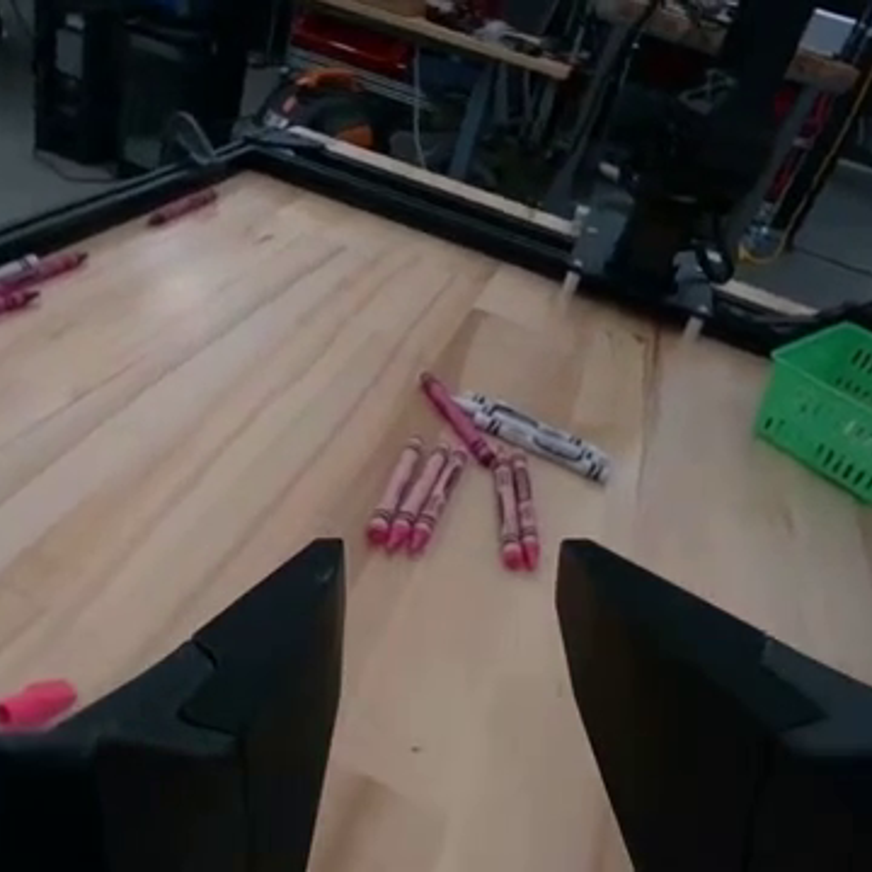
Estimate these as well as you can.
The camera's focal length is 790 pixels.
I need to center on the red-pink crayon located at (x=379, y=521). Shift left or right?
Left

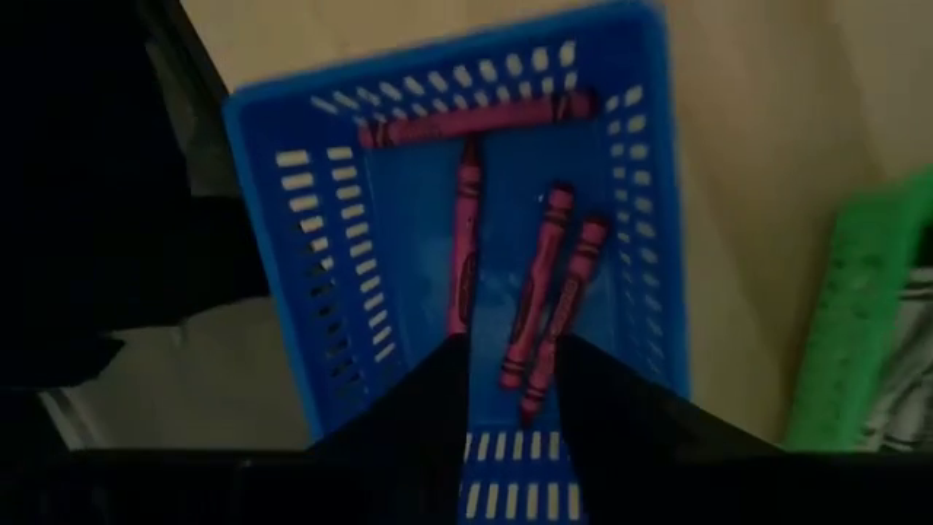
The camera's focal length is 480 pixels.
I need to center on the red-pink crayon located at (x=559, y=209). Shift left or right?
Right

